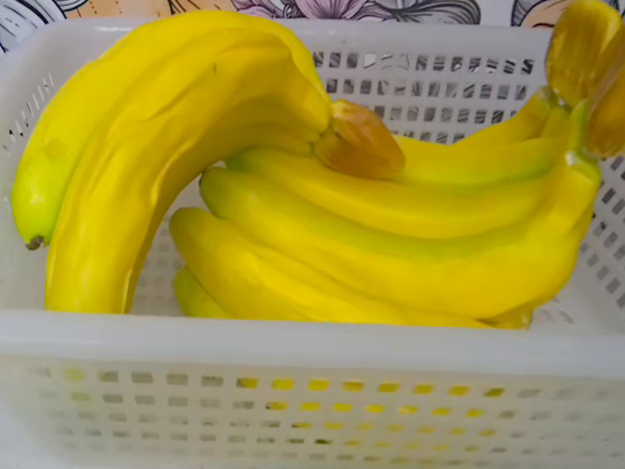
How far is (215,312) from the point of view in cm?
23.7

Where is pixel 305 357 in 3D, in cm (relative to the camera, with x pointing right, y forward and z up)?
(-0.3, 14.0, -2.9)

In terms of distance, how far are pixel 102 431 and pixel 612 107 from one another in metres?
0.191

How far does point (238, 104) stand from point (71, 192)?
7.0 centimetres

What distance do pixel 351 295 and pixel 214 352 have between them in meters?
0.090

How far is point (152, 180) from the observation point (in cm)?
18.7

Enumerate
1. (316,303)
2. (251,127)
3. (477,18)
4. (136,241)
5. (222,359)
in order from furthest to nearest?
(477,18), (251,127), (316,303), (136,241), (222,359)

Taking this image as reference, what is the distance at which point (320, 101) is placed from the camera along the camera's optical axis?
24.7 centimetres

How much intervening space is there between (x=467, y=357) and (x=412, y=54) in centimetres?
26.0

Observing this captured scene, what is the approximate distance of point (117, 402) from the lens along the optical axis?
16.7cm

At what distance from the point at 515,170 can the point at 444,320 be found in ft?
0.253

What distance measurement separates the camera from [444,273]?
235mm

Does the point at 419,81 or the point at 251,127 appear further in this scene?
the point at 419,81

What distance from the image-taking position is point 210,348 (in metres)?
0.136

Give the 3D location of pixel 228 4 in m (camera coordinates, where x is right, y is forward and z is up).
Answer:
(-0.066, 0.429, 0.158)

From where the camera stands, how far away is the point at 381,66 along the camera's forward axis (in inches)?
14.76

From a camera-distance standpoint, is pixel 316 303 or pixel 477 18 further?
pixel 477 18

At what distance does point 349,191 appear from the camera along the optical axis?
26.4 centimetres

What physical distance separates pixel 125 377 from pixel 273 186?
12.4 cm

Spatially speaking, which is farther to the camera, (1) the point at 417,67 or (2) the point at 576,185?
(1) the point at 417,67

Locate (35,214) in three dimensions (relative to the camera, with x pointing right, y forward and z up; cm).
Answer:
(-11.3, 21.2, 0.8)

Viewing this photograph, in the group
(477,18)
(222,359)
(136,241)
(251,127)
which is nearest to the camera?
(222,359)

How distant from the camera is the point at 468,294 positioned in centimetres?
23.3
